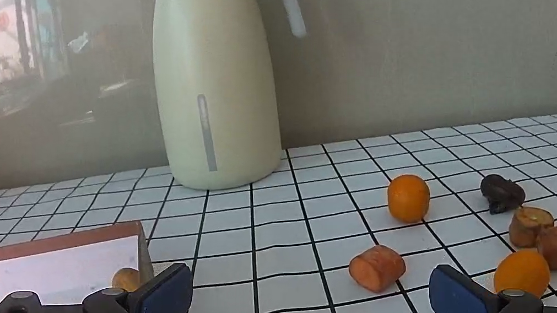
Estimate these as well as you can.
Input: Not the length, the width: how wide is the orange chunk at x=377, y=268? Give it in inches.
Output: 1.3 in.
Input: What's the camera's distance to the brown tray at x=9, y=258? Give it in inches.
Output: 9.6 in.
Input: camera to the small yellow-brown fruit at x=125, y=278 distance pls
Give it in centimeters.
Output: 24.6 cm.
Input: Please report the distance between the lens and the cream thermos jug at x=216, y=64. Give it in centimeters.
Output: 39.3 cm.
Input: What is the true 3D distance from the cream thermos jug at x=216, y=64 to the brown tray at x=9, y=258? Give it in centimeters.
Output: 26.3 cm.
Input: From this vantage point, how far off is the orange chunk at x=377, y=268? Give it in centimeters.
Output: 24.6 cm.
